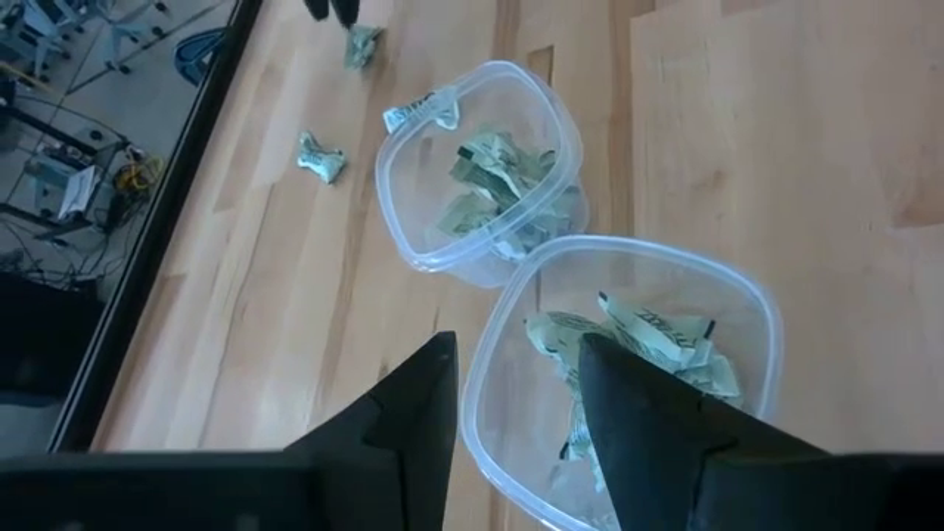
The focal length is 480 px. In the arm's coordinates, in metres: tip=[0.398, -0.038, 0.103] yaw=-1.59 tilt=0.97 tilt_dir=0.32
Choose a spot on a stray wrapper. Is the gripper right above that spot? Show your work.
Stray wrapper: pixel (326, 161)
Where the gripper would land: (612, 434)
Error right in the image: about -0.165 m
Error up in the image: about 0.197 m
Image right, in the arm's axes = (cos(yaw), sin(yaw)) = (cos(-1.59), sin(-1.59)) = (-0.019, -1.000)
Image up, in the arm's axes = (-sin(yaw), cos(yaw)) = (1.000, -0.019)
Move = error right * image right + error up * image up = -0.165 * (-0.019, -1.000) + 0.197 * (1.000, -0.019) = (0.200, 0.161) m
Goal = tip + move = (0.398, -0.038) + (0.200, 0.161) = (0.598, 0.123) m
Length of the move = sqrt(0.200^2 + 0.161^2) = 0.257 m
Lined up (within 0.02 m)? 0.257 >= 0.02, so no
